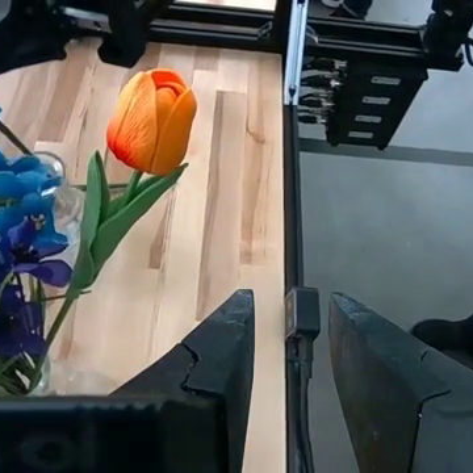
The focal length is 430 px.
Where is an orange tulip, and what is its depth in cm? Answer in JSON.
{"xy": [147, 132], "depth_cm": 17.1}
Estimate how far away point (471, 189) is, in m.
1.78
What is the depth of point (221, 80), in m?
0.62
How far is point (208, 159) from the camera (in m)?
0.55
